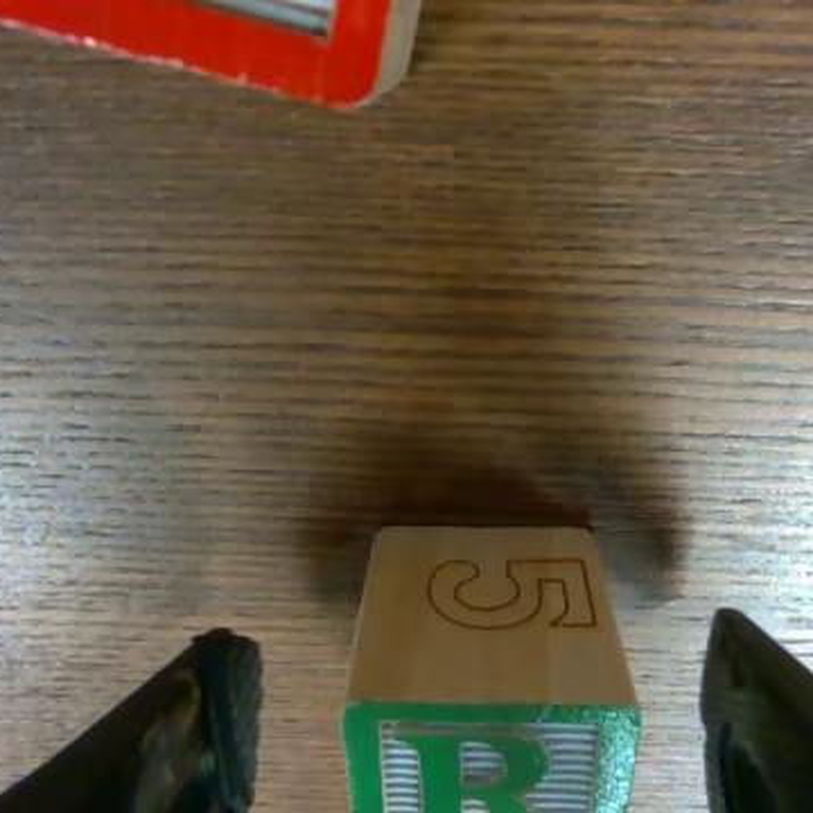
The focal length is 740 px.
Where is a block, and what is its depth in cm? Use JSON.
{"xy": [491, 712], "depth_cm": 7.4}
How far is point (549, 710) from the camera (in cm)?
7.3
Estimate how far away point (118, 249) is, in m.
0.084
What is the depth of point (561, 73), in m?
0.075
